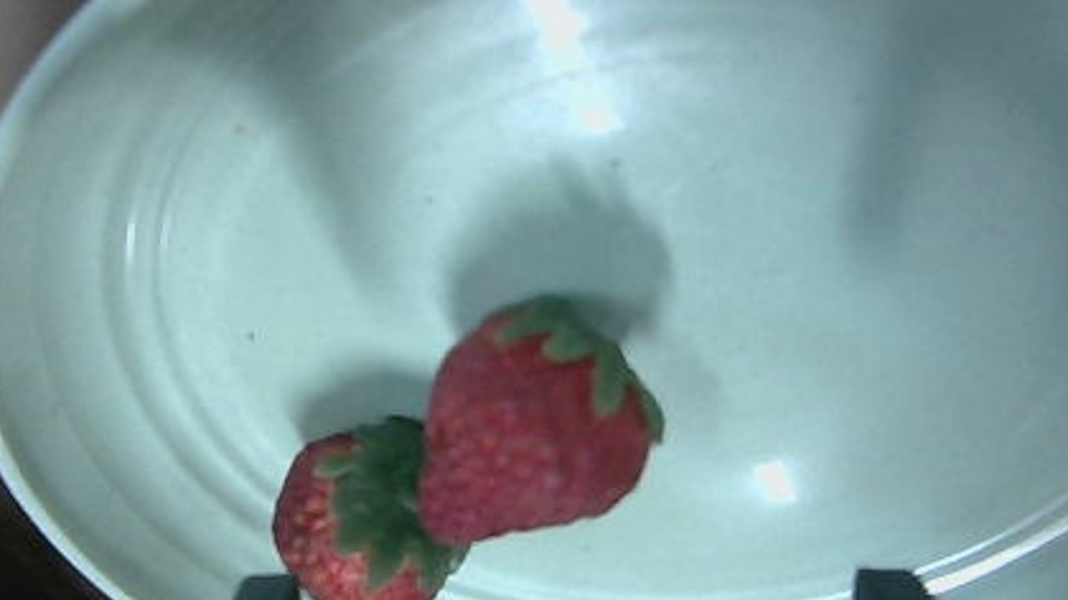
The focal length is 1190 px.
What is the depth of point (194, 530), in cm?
19.9
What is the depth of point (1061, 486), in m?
0.188
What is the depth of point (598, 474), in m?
0.165
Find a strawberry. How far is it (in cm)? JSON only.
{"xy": [542, 420], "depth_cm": 16.1}
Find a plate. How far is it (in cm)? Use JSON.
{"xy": [855, 64], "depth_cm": 13.6}
